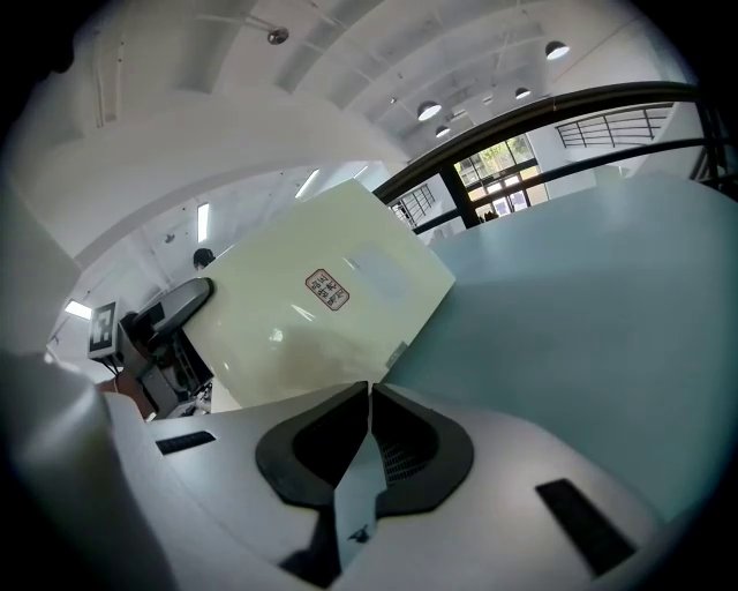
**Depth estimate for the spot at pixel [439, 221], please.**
approximately 0.644 m

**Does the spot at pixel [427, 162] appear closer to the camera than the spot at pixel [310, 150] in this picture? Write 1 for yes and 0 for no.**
1

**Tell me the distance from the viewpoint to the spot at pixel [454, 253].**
approximately 0.427 m

